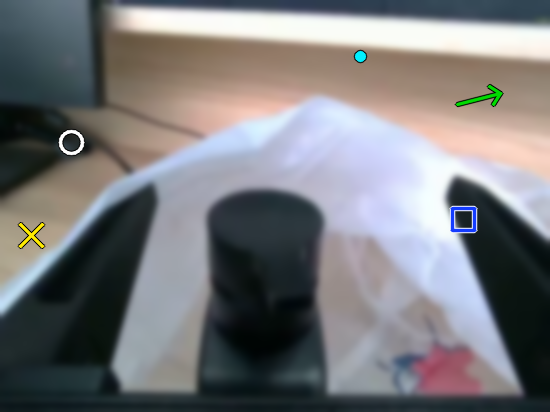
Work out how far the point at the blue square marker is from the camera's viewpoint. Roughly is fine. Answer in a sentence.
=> Seen from the camera, the point at the blue square marker lies at a depth of 113 millimeters.
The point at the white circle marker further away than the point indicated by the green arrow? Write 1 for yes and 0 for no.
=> 1
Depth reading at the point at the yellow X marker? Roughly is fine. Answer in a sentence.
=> The point at the yellow X marker appears at a camera distance of 327 millimeters.
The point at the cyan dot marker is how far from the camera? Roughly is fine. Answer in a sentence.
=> The depth of the point at the cyan dot marker is 350 millimeters.
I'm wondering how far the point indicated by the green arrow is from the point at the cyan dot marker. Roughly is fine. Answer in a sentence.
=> The segment joining the point at the cyan dot marker and the point indicated by the green arrow has a length of 127 millimeters.
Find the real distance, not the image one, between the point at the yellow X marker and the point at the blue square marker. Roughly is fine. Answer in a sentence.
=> The segment joining the point at the yellow X marker and the point at the blue square marker has a length of 342 millimeters.
